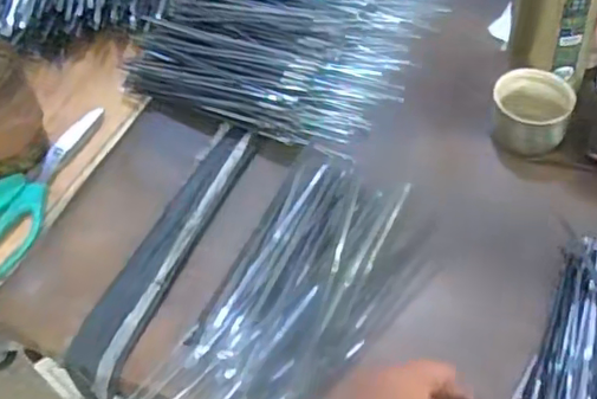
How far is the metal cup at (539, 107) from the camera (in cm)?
56.5
